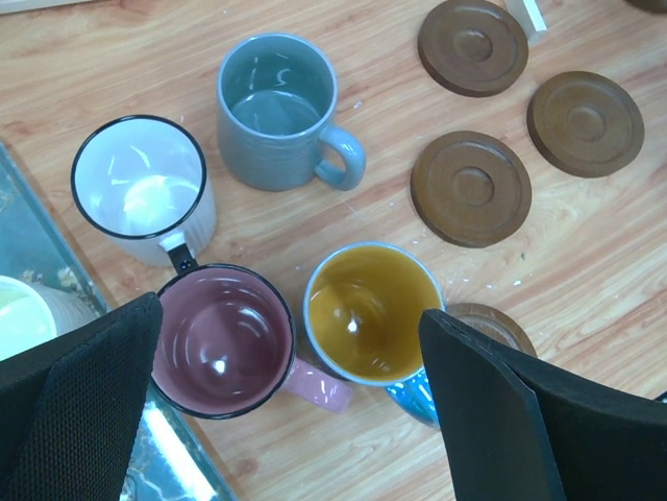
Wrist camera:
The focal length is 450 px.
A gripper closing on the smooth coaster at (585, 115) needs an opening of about 110mm.
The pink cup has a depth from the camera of 358mm.
